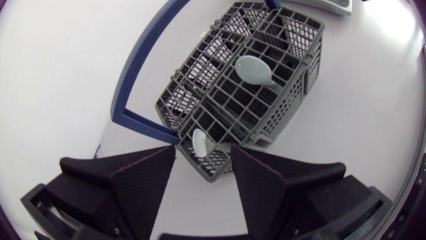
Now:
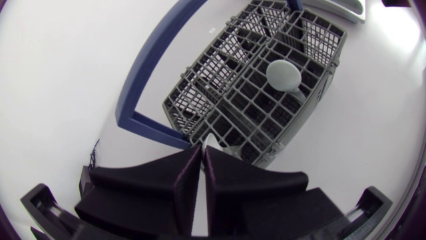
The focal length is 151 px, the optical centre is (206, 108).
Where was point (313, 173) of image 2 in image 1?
hidden
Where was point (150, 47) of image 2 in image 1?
[134, 54]
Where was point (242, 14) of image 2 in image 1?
[225, 17]
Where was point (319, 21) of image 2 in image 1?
[296, 17]
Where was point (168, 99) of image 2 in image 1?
[160, 99]
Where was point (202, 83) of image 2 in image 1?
[190, 83]
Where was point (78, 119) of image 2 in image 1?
[79, 125]
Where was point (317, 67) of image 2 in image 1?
[294, 61]
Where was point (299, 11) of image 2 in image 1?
[277, 9]
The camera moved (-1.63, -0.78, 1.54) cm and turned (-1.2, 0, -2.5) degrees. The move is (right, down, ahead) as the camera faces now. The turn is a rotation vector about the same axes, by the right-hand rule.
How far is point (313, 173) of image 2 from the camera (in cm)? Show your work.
Match in image 1: hidden, so can't triangulate
Depth by eye ≈ 16.9 cm
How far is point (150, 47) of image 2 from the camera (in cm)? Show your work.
Match in image 1: (134, 54)
Lens distortion: too large to triangulate
Depth by eye ≈ 7.4 cm
